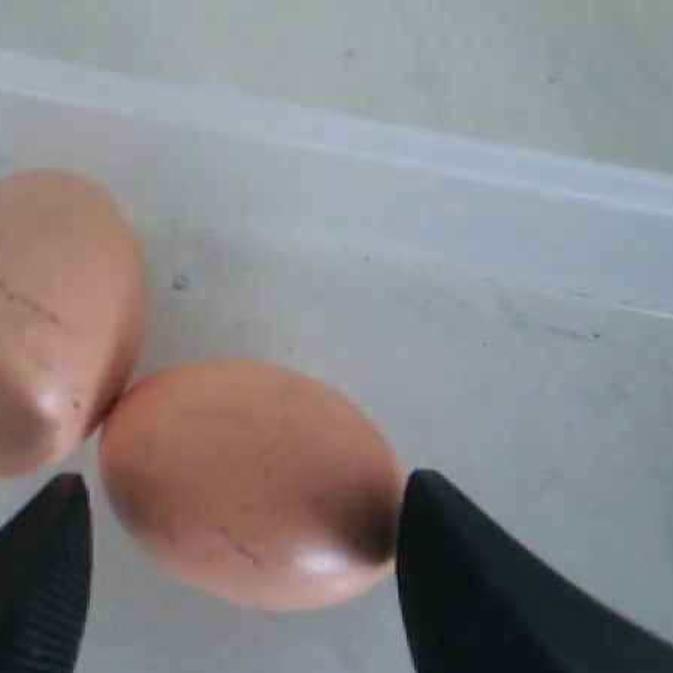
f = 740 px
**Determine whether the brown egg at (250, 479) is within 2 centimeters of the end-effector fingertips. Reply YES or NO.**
YES

